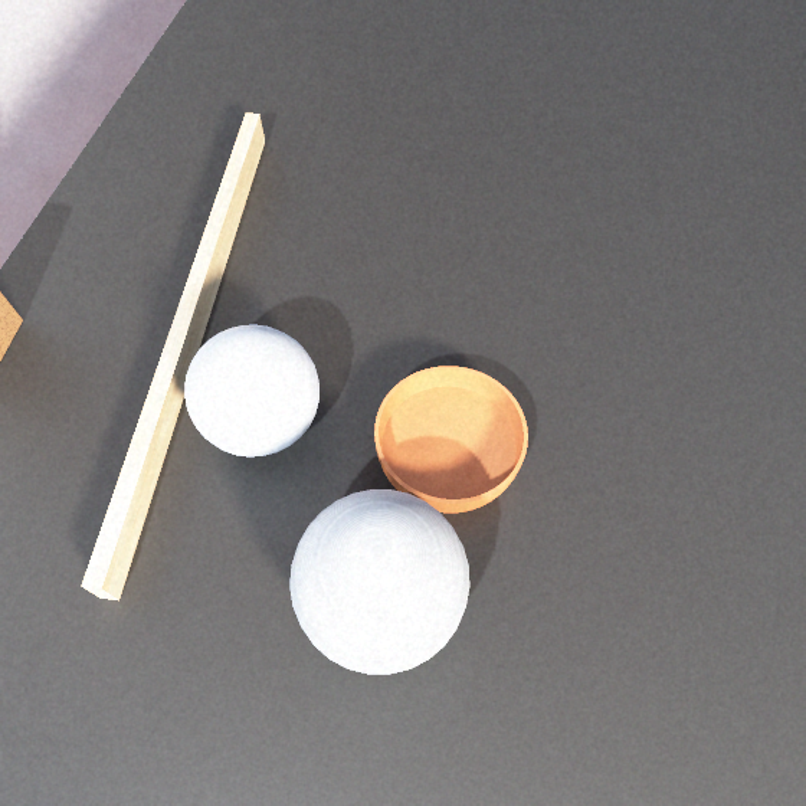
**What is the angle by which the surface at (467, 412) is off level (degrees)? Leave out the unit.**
0

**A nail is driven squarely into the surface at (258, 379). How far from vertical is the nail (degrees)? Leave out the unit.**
25

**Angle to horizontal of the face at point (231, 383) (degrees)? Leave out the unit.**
24

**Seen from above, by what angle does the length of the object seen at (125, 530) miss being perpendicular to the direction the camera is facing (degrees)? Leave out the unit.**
83

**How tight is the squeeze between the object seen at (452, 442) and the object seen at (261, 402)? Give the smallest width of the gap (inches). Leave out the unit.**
1

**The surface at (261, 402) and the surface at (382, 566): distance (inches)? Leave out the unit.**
3

